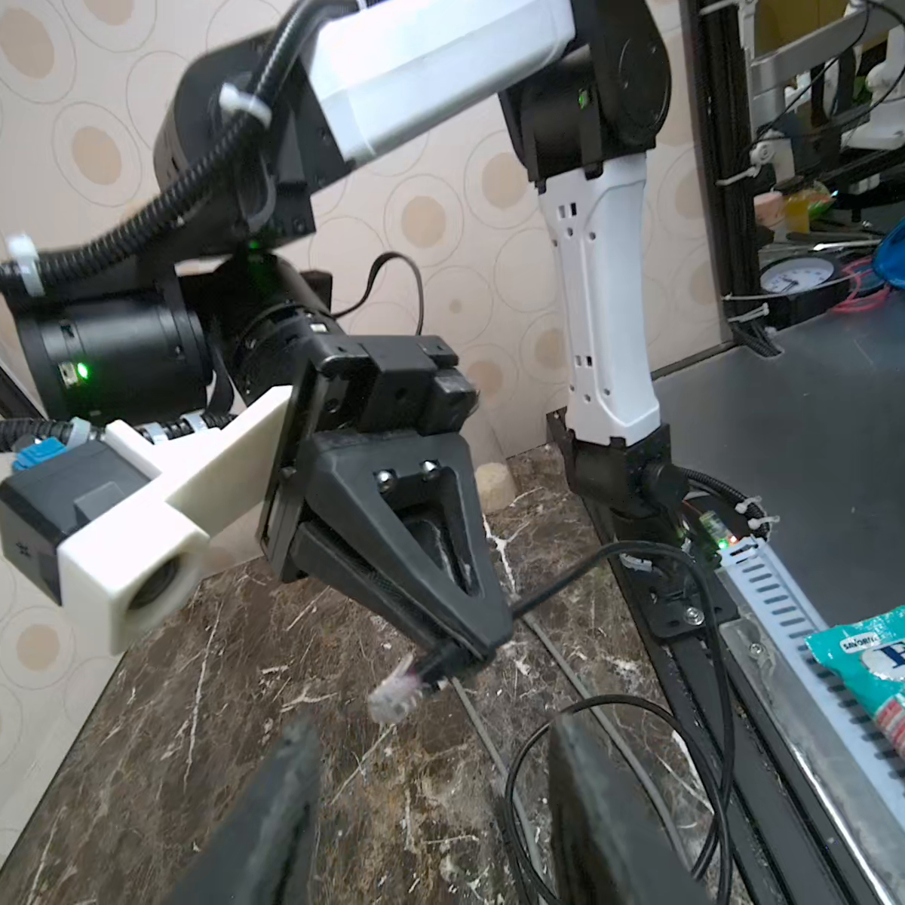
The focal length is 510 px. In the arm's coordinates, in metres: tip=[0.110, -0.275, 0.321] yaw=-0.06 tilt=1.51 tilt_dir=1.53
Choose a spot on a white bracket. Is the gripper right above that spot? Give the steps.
White bracket: pixel (124, 549)
Spot straight below the gripper: below the picture
Offset right in the picture: about -0.069 m
Offset up in the picture: about 0.047 m
Picture right, in the arm's axes = (cos(yaw), sin(yaw)) = (cos(-0.06), sin(-0.06)) = (0.998, -0.060)
Picture up, in the arm's axes = (-sin(yaw), cos(yaw)) = (0.060, 0.998)
Move = offset right * picture right + offset up * picture up = -0.069 * (0.998, -0.060) + 0.047 * (0.060, 0.998) = (-0.066, 0.051) m
New position = tip + move = (0.110, -0.275) + (-0.066, 0.051) = (0.044, -0.224) m
Distance to move = sqrt((-0.066)^2 + 0.051^2) = 0.083 m
Lined up (within 0.02 m)? 0.083 >= 0.02, so no
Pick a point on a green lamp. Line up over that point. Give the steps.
Green lamp: pixel (81, 370)
Spot straight below the gripper: below the picture
Offset right in the picture: about -0.115 m
Offset up in the picture: about 0.132 m
Picture right, in the arm's axes = (cos(yaw), sin(yaw)) = (cos(-0.06), sin(-0.06)) = (0.998, -0.060)
Picture up, in the arm's axes = (-sin(yaw), cos(yaw)) = (0.060, 0.998)
Move = offset right * picture right + offset up * picture up = -0.115 * (0.998, -0.060) + 0.132 * (0.060, 0.998) = (-0.107, 0.139) m
New position = tip + move = (0.110, -0.275) + (-0.107, 0.139) = (0.003, -0.136) m
Distance to move = sqrt((-0.107)^2 + 0.139^2) = 0.175 m
Already lined up (within 0.02 m)? 0.175 >= 0.02, so no
